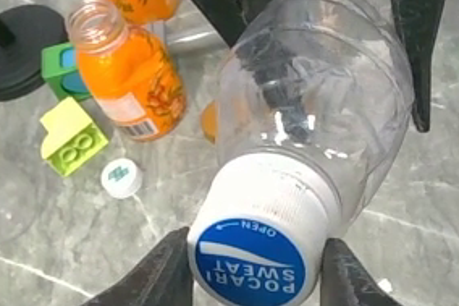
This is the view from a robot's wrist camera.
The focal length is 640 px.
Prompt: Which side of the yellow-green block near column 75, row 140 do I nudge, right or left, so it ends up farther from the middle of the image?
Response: right

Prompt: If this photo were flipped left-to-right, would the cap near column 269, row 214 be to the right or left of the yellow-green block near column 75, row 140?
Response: left

